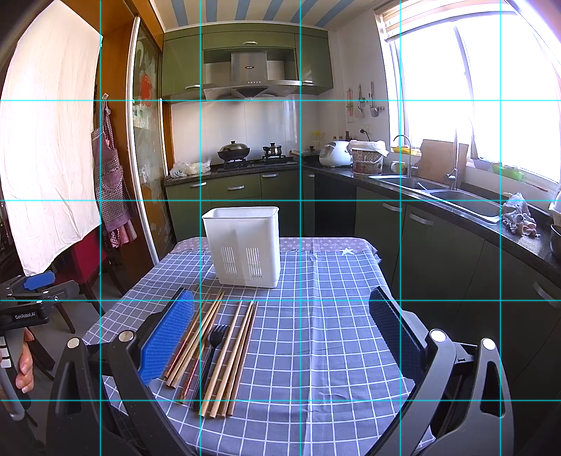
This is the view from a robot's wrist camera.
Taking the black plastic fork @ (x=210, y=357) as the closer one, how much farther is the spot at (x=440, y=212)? Approximately 34.2 cm.
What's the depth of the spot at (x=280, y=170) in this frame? Roughly 193.9 cm from the viewpoint.
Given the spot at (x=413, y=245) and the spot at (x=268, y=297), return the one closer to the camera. That's the spot at (x=268, y=297).
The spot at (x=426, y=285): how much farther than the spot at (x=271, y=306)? Roughly 33.7 cm.
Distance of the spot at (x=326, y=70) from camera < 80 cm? no
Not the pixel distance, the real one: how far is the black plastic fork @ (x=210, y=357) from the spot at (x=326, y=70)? About 252.5 cm apart.
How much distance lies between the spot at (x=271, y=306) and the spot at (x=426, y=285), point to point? The distance is about 71.8 cm.
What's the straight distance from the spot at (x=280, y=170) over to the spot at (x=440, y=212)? They're about 151.8 cm apart.
